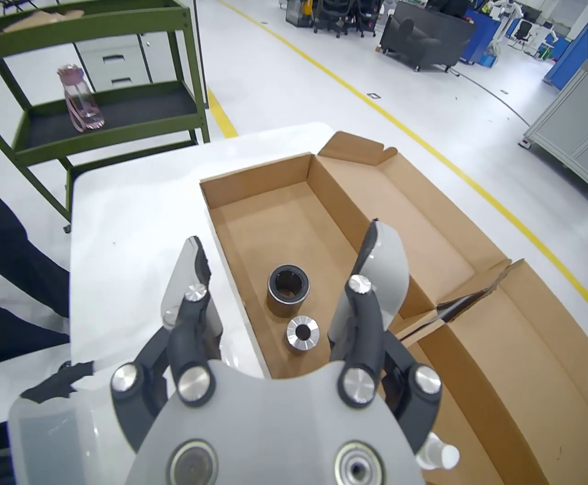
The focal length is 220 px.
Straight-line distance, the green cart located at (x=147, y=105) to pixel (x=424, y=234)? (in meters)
1.15

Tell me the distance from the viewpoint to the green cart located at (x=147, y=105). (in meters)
0.94

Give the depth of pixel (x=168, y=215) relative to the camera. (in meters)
0.40

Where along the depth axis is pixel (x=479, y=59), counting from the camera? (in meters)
3.06

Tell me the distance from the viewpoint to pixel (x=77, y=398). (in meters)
0.24

